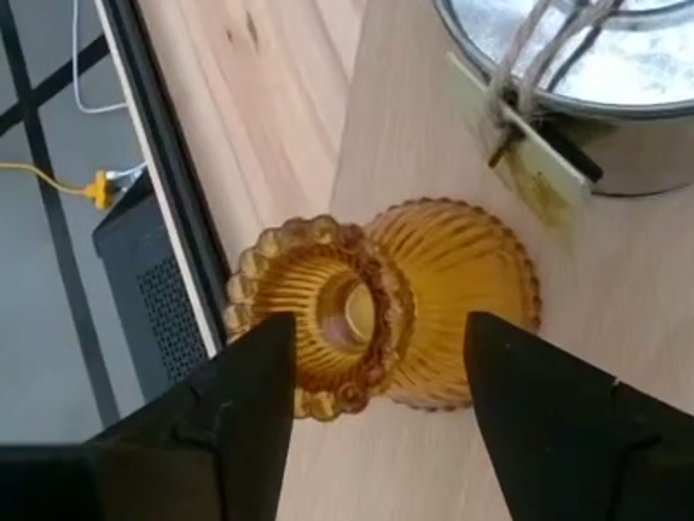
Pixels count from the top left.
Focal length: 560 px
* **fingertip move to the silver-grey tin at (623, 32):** 4 cm right, 6 cm up, 0 cm forward
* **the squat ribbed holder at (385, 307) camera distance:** 11 cm
